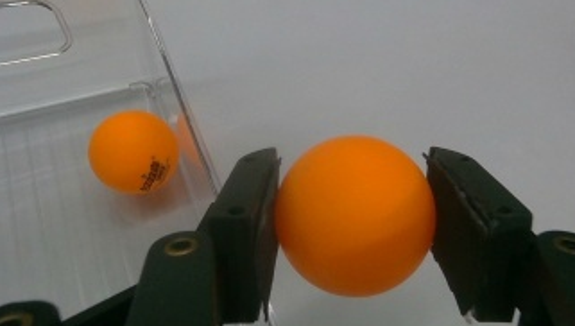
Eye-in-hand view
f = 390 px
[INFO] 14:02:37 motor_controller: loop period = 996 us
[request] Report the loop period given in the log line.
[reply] 996 us
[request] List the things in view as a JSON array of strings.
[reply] ["orange ball held in the gripper", "orange ball with black printing", "clear plastic container", "dark gripper fingers", "pale surface"]
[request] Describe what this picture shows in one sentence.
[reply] A dark gripper holds an orange ball between its two fingers, while another orange ball with black printing sits in a clear plastic container on a pale surface.
[request] Distance of the spot at (219,94) from the lens?
[reply] 25.1 cm
